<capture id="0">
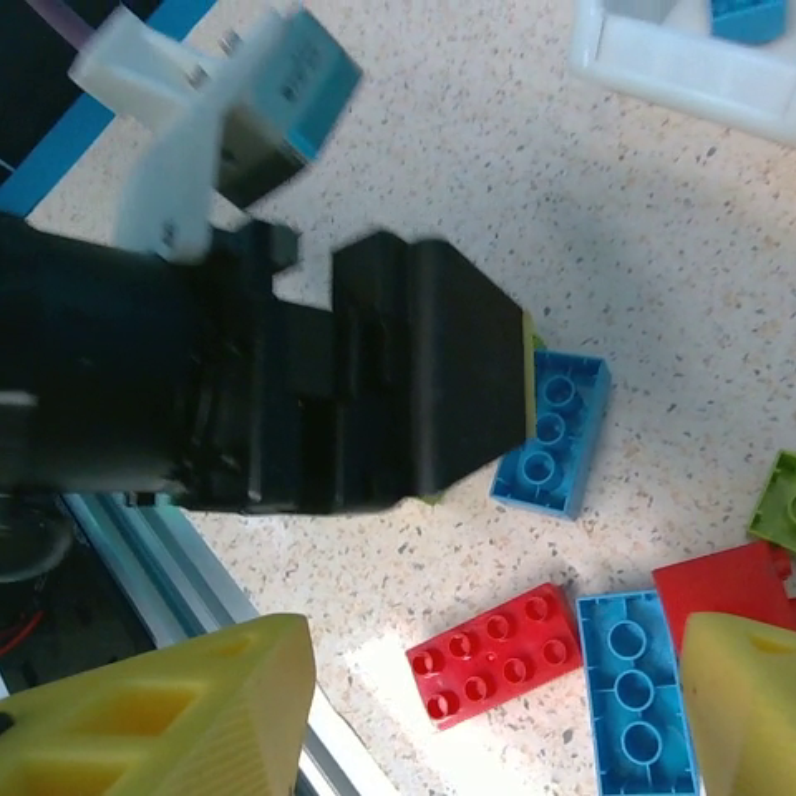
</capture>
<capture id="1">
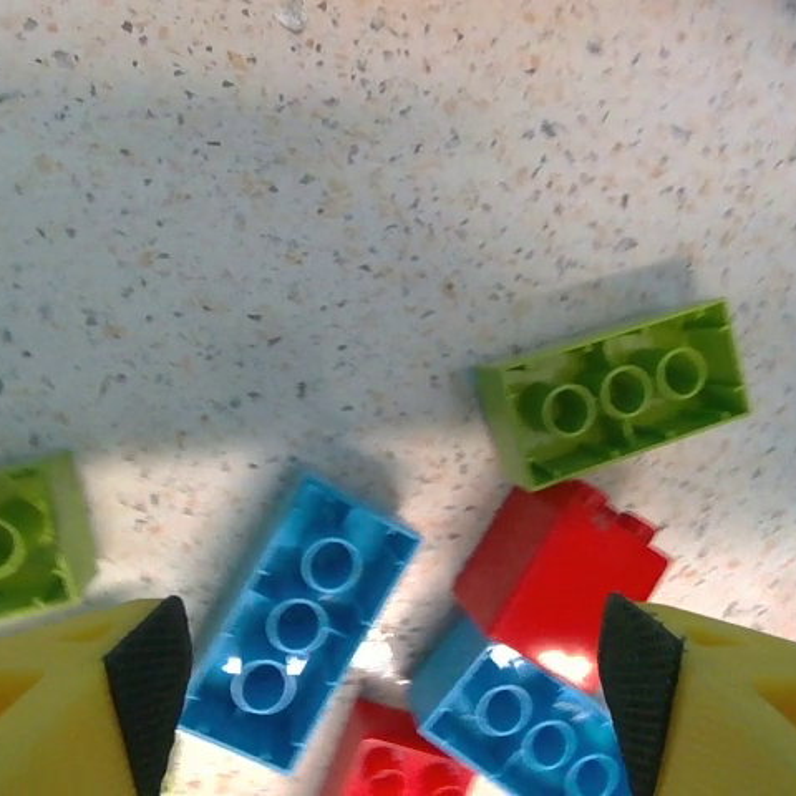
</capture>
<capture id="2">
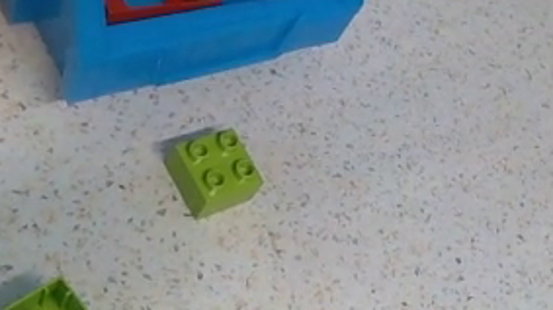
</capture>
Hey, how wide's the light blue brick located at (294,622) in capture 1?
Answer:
Approximately 3.2 centimetres
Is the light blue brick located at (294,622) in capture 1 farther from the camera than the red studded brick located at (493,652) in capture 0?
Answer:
No
